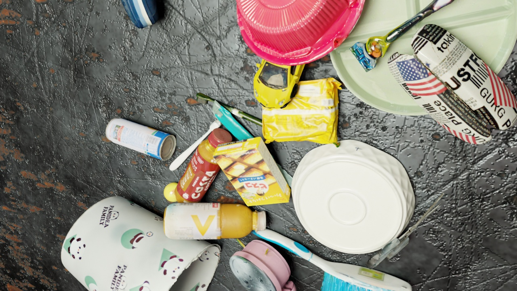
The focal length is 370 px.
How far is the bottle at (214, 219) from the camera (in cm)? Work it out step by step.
Edges: (163, 221), (266, 221)
Actual span ≈ 19.5 cm
Span in pixels = 266 - 163 = 103 px
Distance from the camera = focal length * actual span / span in pixels = 370 * 19.5 / 103 = 70.0 cm
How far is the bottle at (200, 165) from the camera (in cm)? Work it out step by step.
Edges: (224, 129), (184, 201)
Actual span ≈ 15.7 cm
Span in pixels = sqrt((224 - 184)^2 + (201 - 129)^2) = 82 px
Distance from the camera = focal length * actual span / span in pixels = 370 * 15.7 / 82 = 70.8 cm
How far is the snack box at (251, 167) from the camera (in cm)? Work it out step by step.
Edges: (233, 141), (271, 204)
Actual span ≈ 12.8 cm
Span in pixels = sqrt((271 - 233)^2 + (204 - 141)^2) = 74 px
Distance from the camera = focal length * actual span / span in pixels = 370 * 12.8 / 74 = 64.0 cm
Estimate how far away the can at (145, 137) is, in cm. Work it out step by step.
Edges: (106, 127), (174, 150)
Actual span ≈ 14.5 cm
Span in pixels = sqrt((174 - 106)^2 + (150 - 127)^2) = 72 px
Distance from the camera = focal length * actual span / span in pixels = 370 * 14.5 / 72 = 74.5 cm
